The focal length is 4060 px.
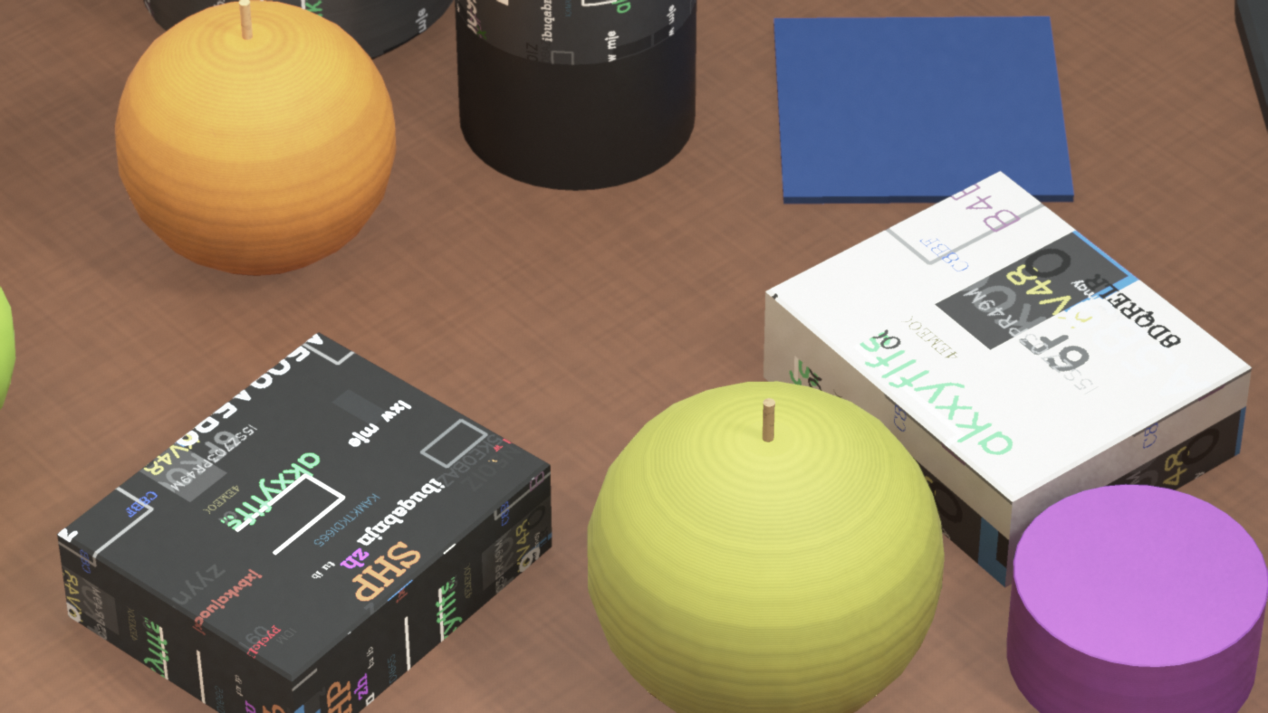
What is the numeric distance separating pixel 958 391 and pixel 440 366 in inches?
5.05

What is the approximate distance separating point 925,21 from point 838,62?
0.029m

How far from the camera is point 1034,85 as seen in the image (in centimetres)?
103.4

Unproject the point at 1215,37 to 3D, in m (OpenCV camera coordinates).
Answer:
(0.151, -0.083, 1.052)

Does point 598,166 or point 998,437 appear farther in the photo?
point 598,166

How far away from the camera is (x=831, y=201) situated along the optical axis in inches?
39.47

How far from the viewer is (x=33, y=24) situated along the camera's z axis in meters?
1.057

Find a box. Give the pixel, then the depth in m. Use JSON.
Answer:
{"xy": [1009, 363], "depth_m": 0.918}

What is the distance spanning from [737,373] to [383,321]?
0.086 m

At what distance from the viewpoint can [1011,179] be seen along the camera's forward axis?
3.301ft

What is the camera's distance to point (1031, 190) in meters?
1.003

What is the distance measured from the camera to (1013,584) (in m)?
0.875

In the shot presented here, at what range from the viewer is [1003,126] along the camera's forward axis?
102.2 cm

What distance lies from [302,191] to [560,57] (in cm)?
7.5

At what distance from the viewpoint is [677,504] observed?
83.4 cm

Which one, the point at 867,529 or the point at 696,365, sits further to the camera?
the point at 696,365

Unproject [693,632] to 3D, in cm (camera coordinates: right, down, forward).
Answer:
(1.2, 5.7, 83.2)

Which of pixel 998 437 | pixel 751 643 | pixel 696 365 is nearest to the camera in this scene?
pixel 751 643

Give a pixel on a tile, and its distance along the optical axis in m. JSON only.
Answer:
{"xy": [917, 108], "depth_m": 1.027}
